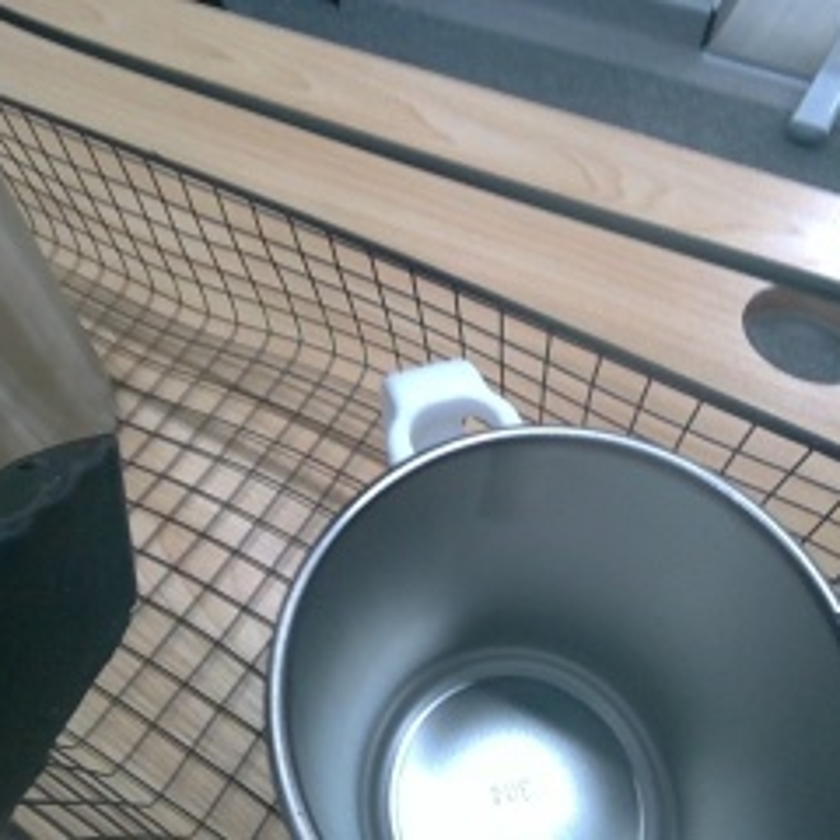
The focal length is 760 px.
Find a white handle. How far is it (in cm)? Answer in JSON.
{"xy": [439, 393], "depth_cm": 16.1}
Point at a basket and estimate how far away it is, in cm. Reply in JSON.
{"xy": [253, 313], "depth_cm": 29.4}
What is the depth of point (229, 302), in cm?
29.8
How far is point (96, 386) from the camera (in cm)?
24.6
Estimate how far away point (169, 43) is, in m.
0.414
